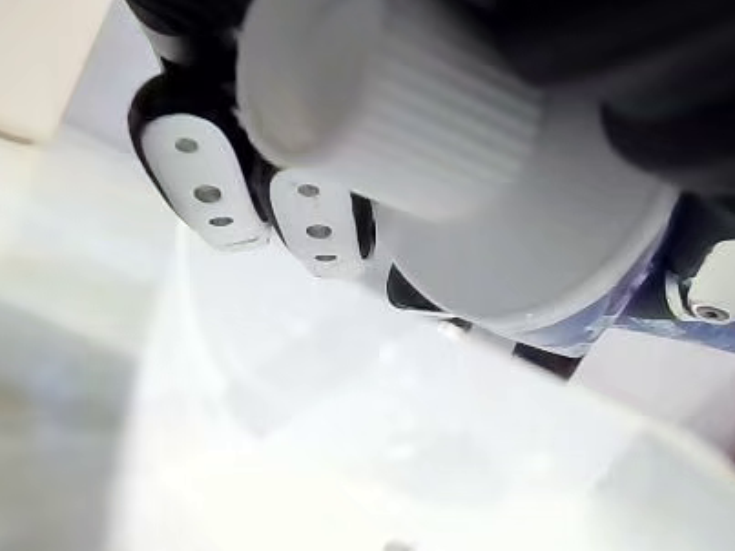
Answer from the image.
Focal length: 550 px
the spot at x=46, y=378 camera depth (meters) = 0.182
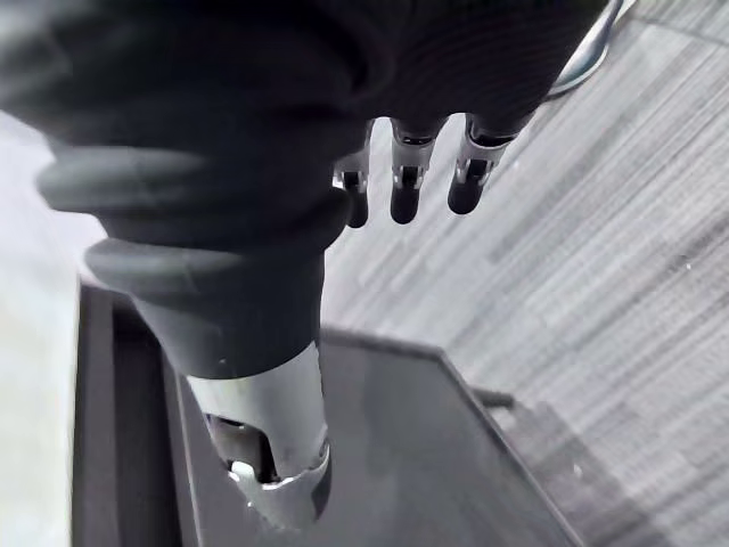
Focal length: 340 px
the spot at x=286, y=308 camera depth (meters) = 0.060
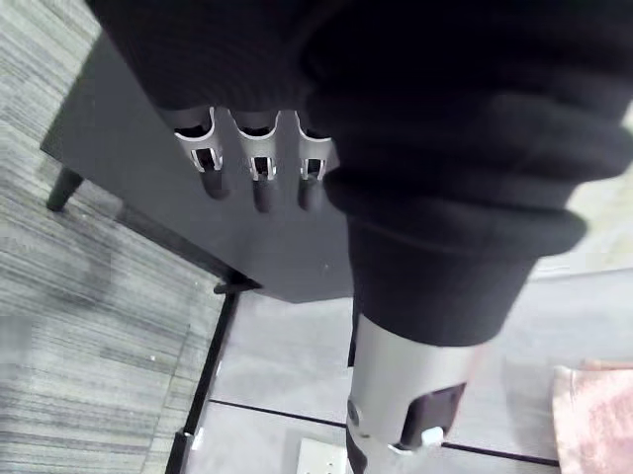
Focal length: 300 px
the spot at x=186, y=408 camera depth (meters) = 0.776
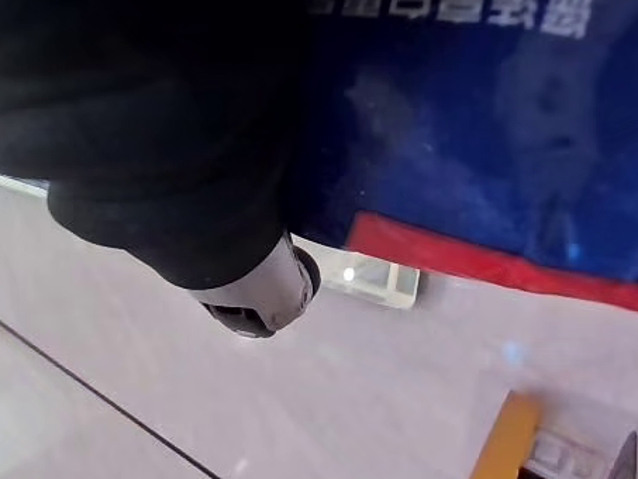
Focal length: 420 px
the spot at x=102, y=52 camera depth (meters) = 0.042
